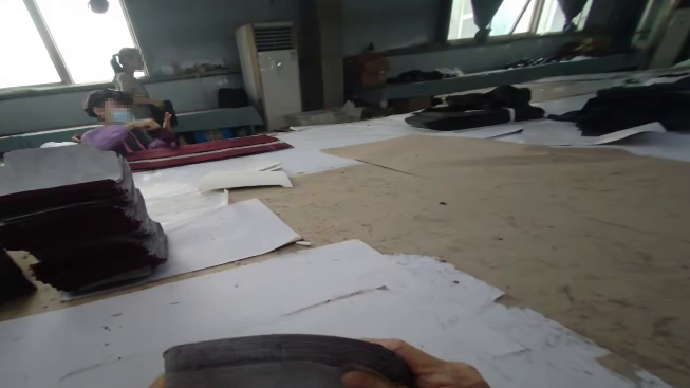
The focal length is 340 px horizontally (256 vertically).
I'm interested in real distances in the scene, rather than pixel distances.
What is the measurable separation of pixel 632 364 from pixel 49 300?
657 millimetres

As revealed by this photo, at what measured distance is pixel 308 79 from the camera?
161.66 inches

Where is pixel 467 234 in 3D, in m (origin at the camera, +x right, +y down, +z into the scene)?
(0.178, 0.085, 0.571)

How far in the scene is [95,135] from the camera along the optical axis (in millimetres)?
1299

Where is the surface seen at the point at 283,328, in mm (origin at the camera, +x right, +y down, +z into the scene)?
(-66, 196, 349)

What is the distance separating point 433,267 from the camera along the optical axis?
1.558 feet

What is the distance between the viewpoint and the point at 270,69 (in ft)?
13.349

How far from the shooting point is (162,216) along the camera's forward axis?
691 millimetres

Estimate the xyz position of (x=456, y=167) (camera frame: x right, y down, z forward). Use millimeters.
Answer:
(256, -80, 936)

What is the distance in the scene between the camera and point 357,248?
0.531 m

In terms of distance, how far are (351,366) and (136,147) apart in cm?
183.8

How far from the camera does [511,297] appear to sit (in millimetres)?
411

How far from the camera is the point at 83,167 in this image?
15.59 inches

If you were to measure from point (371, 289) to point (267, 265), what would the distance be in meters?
0.157

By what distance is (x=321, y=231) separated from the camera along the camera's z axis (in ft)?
1.964
